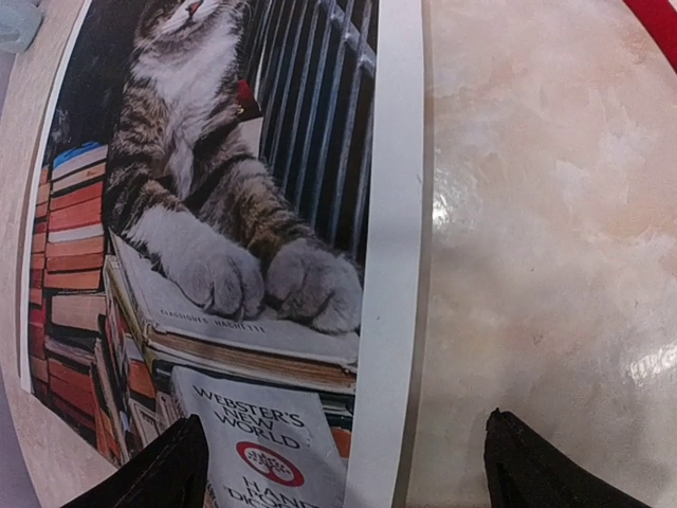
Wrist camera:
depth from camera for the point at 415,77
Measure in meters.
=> Approx. 0.106 m.
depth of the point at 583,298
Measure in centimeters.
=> Approx. 8.8 cm.
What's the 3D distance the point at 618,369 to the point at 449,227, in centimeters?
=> Approx. 6.7 cm.
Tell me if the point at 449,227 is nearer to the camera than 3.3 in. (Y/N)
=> N.
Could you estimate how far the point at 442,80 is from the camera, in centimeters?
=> Approx. 10.9 cm.
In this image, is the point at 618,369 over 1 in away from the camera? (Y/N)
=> Y.
